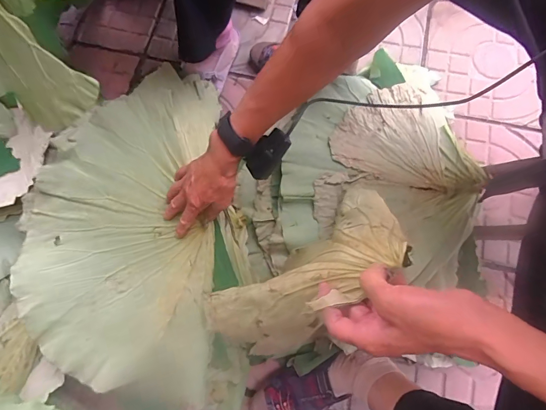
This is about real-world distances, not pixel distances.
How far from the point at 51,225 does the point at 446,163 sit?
2.271 feet

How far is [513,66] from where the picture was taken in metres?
0.796

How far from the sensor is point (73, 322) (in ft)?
1.859

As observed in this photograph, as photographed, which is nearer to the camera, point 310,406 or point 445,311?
point 445,311

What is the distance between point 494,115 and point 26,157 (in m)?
0.935

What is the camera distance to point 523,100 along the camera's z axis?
2.493 ft

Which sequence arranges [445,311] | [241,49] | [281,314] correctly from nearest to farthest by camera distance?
1. [445,311]
2. [281,314]
3. [241,49]

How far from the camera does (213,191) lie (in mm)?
512

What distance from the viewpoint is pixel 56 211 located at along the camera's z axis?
0.628m

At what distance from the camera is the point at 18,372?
618 mm

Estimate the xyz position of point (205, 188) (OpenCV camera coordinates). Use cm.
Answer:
(-9.4, -2.4, 51.3)

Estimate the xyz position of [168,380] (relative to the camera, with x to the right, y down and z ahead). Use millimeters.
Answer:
(-157, 263, 552)

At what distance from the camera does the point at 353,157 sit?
0.666 m

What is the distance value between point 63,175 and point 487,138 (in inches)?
32.32

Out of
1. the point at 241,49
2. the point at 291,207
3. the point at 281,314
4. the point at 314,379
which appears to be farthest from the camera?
the point at 241,49

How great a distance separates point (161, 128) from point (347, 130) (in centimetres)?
34.2

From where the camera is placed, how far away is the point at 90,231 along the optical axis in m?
0.618

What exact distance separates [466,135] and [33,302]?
85.0cm

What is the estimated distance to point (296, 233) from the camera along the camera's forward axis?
648 mm

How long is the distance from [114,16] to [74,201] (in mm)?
446

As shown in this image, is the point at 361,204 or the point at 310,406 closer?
the point at 361,204

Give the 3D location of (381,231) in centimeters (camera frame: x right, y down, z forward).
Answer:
(11.6, 2.8, 38.6)

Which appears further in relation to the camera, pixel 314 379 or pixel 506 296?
pixel 506 296
